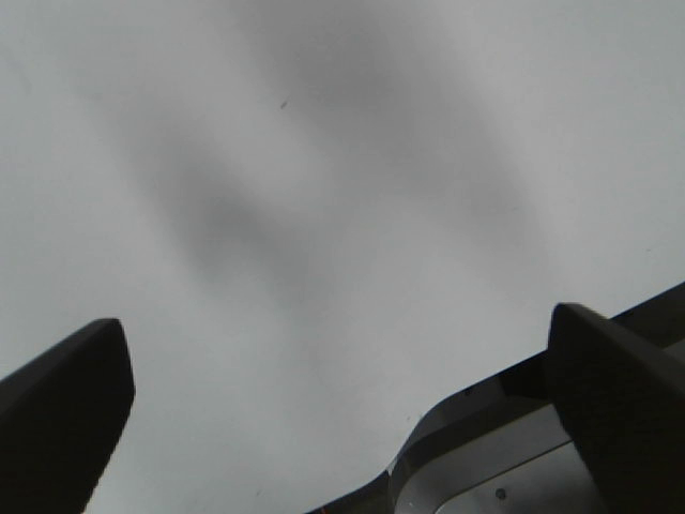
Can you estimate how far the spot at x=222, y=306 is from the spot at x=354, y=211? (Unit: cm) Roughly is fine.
about 8 centimetres
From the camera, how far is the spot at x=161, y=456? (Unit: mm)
about 260 millimetres
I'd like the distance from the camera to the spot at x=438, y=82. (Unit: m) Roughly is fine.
about 0.25 metres
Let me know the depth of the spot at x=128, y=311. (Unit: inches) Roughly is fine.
about 10 inches
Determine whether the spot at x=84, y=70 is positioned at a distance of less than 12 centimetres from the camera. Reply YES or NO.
NO
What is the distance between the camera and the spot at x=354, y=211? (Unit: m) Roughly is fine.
about 0.25 metres
